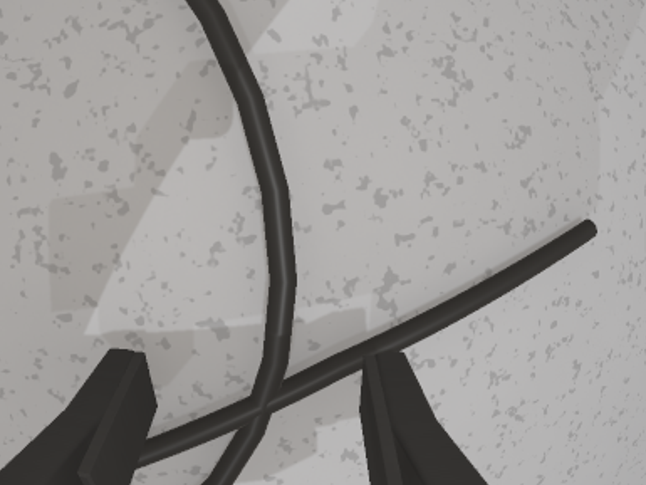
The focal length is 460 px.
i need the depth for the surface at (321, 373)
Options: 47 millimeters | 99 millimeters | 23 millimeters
99 millimeters
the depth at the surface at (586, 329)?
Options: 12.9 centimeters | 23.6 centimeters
12.9 centimeters
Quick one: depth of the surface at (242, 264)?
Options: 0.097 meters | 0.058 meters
0.097 meters
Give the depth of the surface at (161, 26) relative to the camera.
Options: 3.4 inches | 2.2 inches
3.4 inches
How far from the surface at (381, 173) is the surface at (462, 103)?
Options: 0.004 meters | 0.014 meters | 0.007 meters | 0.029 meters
0.029 meters
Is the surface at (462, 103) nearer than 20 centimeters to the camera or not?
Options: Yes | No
Yes
